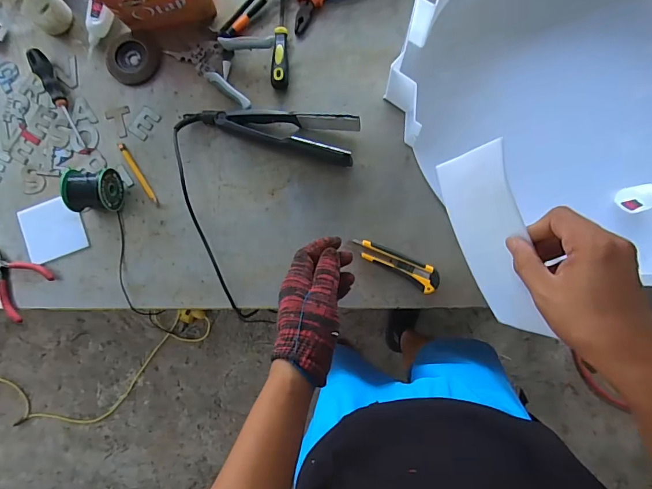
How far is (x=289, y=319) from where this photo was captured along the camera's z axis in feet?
1.299

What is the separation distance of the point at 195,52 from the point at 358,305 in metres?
0.525

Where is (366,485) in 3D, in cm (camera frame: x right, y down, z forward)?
(3.6, 21.4, 35.4)

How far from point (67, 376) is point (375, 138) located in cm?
144.3

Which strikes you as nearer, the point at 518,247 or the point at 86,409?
the point at 518,247

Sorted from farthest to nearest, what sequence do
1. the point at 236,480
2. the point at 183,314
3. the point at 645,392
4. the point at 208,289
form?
1. the point at 183,314
2. the point at 208,289
3. the point at 236,480
4. the point at 645,392

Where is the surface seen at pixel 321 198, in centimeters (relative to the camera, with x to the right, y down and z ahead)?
(-0.8, -7.8, 67.5)

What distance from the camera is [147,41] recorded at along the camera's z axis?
71.9 cm

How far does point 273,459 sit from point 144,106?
632mm

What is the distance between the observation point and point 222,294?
666 mm

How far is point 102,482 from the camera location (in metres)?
1.384

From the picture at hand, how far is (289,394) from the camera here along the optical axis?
37.1cm

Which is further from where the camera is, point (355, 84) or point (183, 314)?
point (183, 314)

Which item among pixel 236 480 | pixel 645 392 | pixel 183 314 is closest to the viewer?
pixel 645 392

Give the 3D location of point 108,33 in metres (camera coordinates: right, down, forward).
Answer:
(-0.394, -0.382, 0.723)

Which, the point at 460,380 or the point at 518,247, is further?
the point at 460,380

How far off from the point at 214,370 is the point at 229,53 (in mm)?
1097

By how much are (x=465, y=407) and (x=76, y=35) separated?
91.0cm

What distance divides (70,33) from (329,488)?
870 mm

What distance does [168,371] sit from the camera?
142.3 centimetres

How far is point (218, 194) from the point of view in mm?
694

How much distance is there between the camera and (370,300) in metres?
0.667

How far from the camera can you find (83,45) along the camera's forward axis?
2.442 ft
